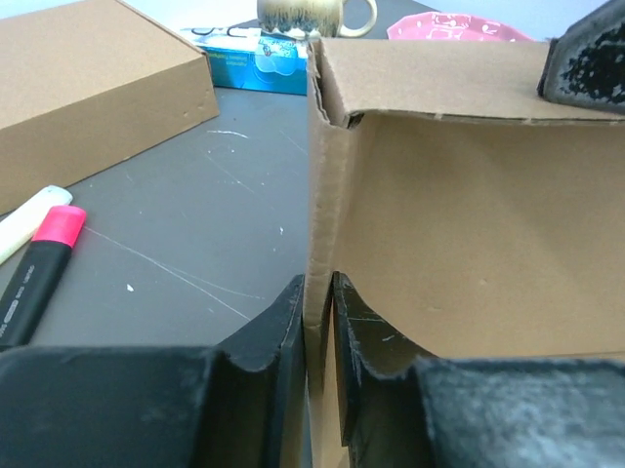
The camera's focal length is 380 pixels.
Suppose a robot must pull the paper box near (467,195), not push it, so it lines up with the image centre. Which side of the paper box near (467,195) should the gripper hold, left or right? left
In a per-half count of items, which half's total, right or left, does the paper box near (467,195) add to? right
